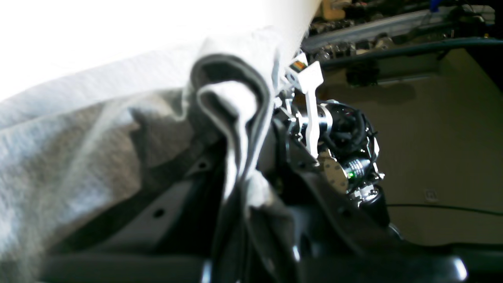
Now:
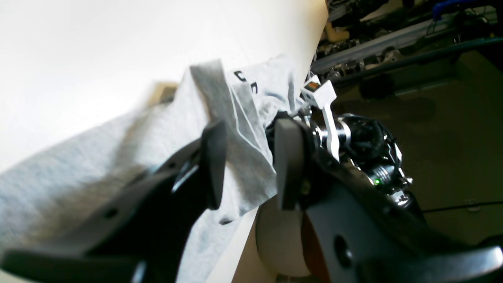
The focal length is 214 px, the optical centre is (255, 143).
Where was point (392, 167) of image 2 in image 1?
[367, 161]
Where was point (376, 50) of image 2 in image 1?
[369, 35]
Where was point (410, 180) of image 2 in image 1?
[382, 175]
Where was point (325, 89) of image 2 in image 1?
[312, 71]
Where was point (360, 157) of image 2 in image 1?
[338, 149]
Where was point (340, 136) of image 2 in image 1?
[321, 124]
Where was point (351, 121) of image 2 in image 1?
[334, 108]
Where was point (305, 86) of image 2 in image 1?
[291, 65]
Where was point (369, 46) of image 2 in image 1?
[363, 29]
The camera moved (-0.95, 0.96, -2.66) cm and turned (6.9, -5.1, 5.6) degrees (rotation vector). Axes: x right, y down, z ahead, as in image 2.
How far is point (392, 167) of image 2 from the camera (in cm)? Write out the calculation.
Match in image 1: (367, 161)
Lens distortion: small
With the camera's turn undone = (367, 161) rotated by (-6.9, 5.1, -5.6) degrees = (397, 176)
Shift in y = 176 − 167 = 9 px, too small to triangulate
Estimated depth ≈ 32.0 cm
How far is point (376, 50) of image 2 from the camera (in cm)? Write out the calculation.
Match in image 1: (369, 35)
Lens distortion: small
With the camera's turn undone = (369, 35) rotated by (-6.9, 5.1, -5.6) degrees = (377, 50)
Shift in x = 377 − 376 = 1 px, too small to triangulate
Estimated depth ≈ 95.1 cm
